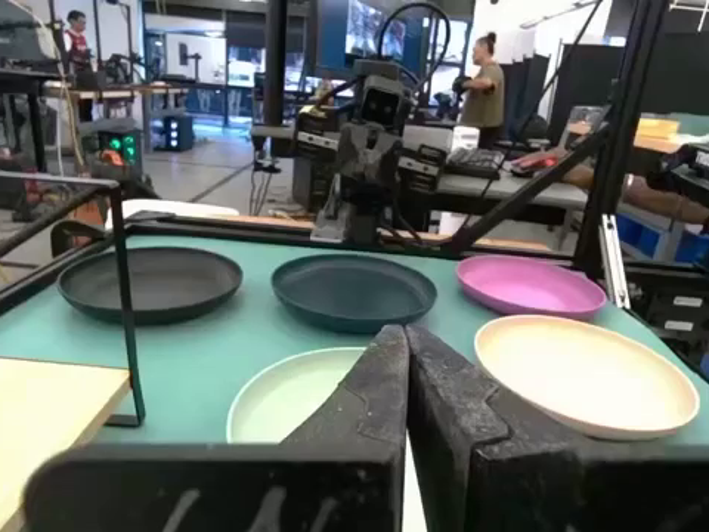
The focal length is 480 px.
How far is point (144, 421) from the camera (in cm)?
35.6
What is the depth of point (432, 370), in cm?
8.3
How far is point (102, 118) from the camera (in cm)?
365.6
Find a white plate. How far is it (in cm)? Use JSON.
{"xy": [604, 384], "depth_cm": 44.9}
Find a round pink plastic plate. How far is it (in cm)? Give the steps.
Position in the image: (516, 285)
Edge pixels: (462, 281), (603, 292)
Apparent size = √((603 - 462)² + (292 - 281)²) = 141 px
Physical size ≈ 18.4 cm
Distance from the camera = focal length · physical size / apparent size = 480 · 18.4 / 141 = 62.6 cm
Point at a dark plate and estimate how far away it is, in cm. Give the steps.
Position in the image: (349, 293)
Edge pixels: (274, 288), (435, 299)
Apparent size = √((435 - 274)² + (299 - 288)²) = 161 px
Physical size ≈ 19.4 cm
Distance from the camera = focal length · physical size / apparent size = 480 · 19.4 / 161 = 57.8 cm
